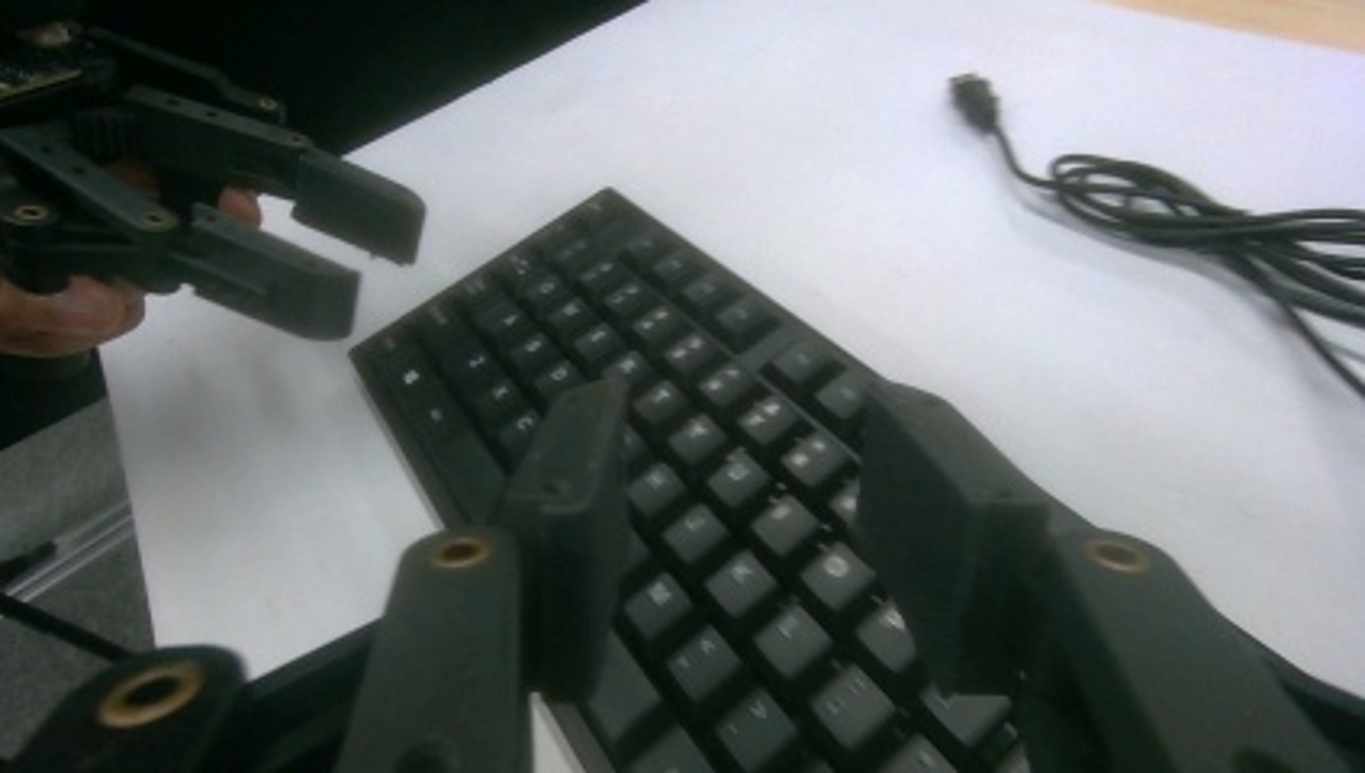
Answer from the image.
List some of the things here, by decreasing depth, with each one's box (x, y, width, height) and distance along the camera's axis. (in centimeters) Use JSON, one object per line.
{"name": "black USB cable", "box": [950, 74, 415, 325], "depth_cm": 21.7}
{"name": "black keyboard", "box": [351, 190, 676, 583], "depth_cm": 16.8}

